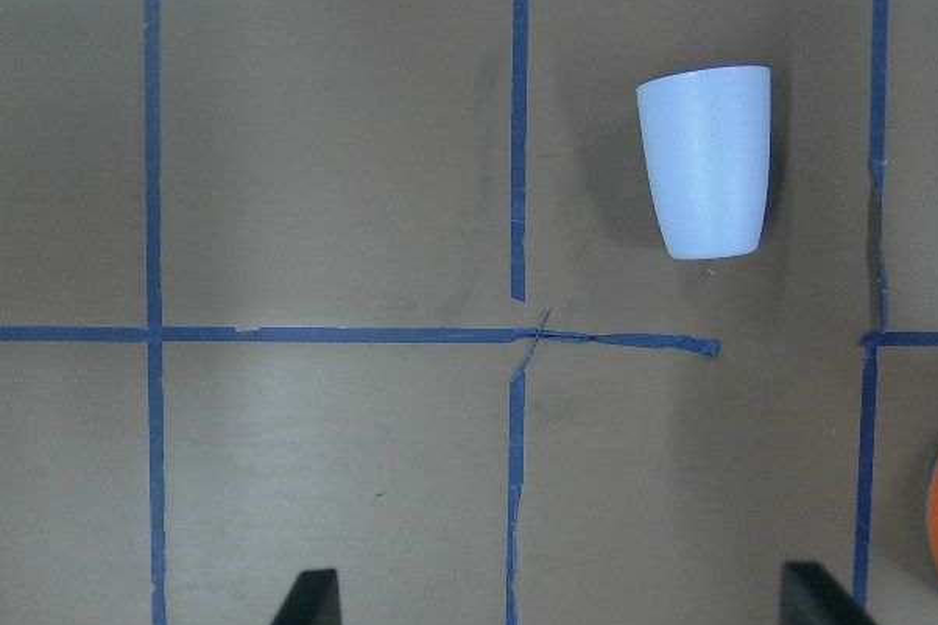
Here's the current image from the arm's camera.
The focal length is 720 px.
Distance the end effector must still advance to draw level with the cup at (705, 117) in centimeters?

27.1

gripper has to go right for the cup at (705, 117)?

yep

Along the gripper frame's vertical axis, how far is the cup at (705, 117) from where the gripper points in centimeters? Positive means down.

-14.7

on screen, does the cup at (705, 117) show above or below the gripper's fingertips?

above

